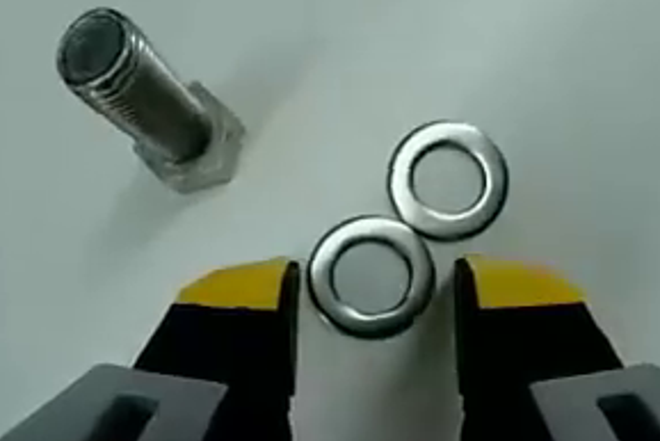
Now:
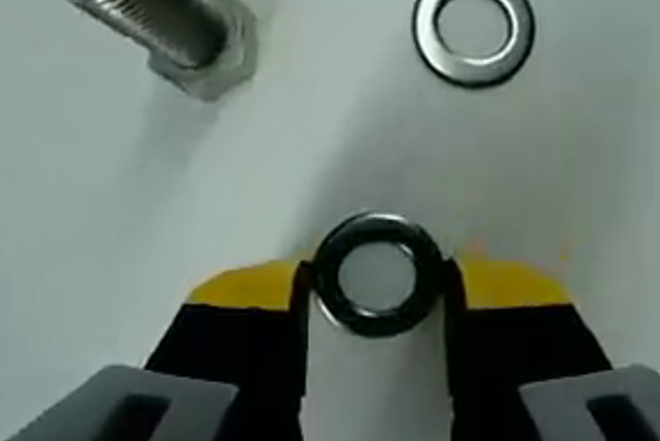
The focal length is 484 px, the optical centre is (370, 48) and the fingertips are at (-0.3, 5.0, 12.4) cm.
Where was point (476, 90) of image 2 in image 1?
[437, 240]
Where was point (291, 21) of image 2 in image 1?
[275, 139]
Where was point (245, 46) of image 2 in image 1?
[227, 153]
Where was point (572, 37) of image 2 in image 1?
[547, 193]
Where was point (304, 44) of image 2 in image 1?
[284, 163]
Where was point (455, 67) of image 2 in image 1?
[422, 218]
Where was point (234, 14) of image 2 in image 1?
[221, 122]
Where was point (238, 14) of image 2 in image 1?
[226, 122]
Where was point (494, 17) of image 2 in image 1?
[469, 174]
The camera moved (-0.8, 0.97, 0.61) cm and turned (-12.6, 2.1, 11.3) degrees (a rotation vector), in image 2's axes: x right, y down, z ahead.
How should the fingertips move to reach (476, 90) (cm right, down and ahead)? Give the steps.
In image 1: (437, 240)
Lens distortion: too large to triangulate
Depth: about 13.5 cm
Right of the camera = (x - centre x) * depth / focal length = (476 - 370) * 13.5 / 484 = 3.0 cm
Down from the camera = (y - centre y) * depth / focal length = (90 - 48) * 13.5 / 484 = 1.2 cm
Offset = (right, down, depth) - fingertips = (3.0, 1.2, 13.5) - (-0.3, 5.0, 12.4) = (3.3, -3.8, 1.1) cm
Between the fingers? no
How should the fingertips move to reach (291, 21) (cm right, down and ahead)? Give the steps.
In image 1: (275, 139)
Lens distortion: too large to triangulate
Depth: about 14.2 cm
Right of the camera = (x - centre x) * depth / focal length = (291 - 370) * 14.2 / 484 = -2.3 cm
Down from the camera = (y - centre y) * depth / focal length = (21 - 48) * 14.2 / 484 = -0.8 cm
Offset = (right, down, depth) - fingertips = (-2.3, -0.8, 14.2) - (-0.3, 5.0, 12.4) = (-2.0, -5.8, 1.8) cm
Between the fingers? no
